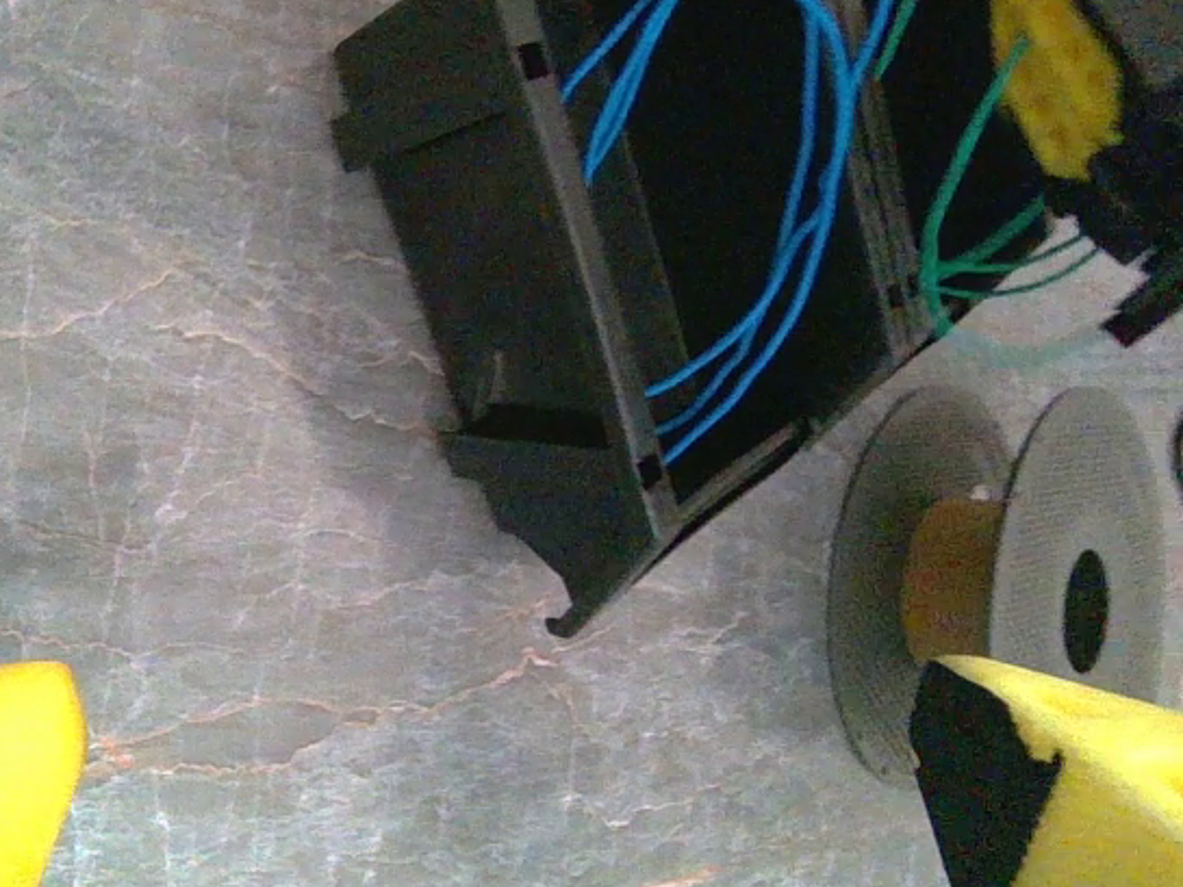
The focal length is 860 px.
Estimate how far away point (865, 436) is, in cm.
38.6
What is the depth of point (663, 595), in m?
0.31
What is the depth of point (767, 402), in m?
0.29
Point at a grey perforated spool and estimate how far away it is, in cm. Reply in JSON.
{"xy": [938, 450], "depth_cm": 42.3}
